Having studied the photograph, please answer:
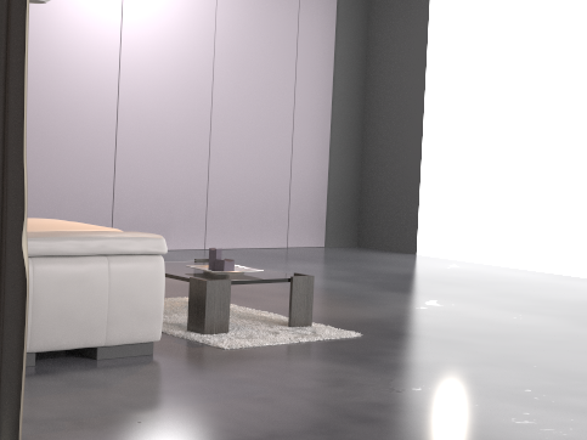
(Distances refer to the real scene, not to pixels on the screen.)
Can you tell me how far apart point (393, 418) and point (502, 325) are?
2532mm

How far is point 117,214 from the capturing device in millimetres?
9469

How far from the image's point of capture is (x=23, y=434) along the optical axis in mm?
3401

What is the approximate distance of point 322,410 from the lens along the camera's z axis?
12.8 ft

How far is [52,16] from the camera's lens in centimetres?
892

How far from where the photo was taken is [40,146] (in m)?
8.95

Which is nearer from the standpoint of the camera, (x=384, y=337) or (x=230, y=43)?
(x=384, y=337)

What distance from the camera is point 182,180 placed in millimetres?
9880

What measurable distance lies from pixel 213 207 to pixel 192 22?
1.72 meters

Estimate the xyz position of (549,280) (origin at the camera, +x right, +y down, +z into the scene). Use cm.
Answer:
(212, 50, 887)

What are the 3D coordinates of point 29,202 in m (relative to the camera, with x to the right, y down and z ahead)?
(-2.17, -0.15, 8.93)

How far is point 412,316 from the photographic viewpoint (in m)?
6.38

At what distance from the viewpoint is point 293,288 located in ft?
18.5

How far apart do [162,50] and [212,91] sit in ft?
2.15

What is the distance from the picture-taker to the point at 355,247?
11244mm

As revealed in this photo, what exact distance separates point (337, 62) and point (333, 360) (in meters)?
6.53

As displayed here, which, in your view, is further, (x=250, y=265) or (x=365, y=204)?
(x=365, y=204)

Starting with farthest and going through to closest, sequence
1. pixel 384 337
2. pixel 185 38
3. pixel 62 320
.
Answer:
pixel 185 38 > pixel 384 337 > pixel 62 320

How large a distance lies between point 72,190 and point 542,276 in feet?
13.3

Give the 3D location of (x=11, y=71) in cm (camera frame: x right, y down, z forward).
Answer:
(-58, -31, 222)

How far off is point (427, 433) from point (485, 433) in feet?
0.68

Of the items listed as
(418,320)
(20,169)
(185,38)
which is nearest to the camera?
(20,169)
